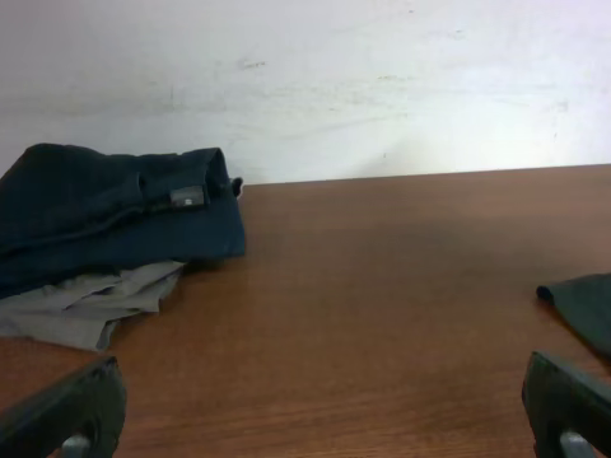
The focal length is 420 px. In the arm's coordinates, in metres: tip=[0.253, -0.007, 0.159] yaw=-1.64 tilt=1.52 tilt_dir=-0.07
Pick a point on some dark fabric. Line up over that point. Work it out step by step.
Dark fabric: at (78, 215)
Where the gripper would land: below the image
Gap right in the image ≈ -0.223 m
Gap up in the image ≈ 0.257 m
Image right, in the arm's axes = (cos(yaw), sin(yaw)) = (cos(-1.64), sin(-1.64)) = (-0.069, -0.998)
Image up, in the arm's axes = (-sin(yaw), cos(yaw)) = (0.998, -0.069)
Move = gap right * image right + gap up * image up = -0.223 * (-0.069, -0.998) + 0.257 * (0.998, -0.069) = (0.272, 0.205) m
Goal = tip + move = (0.253, -0.007) + (0.272, 0.205) = (0.525, 0.198) m
Distance to move = sqrt(0.272^2 + 0.205^2) = 0.341 m
Lined up before moving (within 0.02 m)? 0.341 >= 0.02, so no
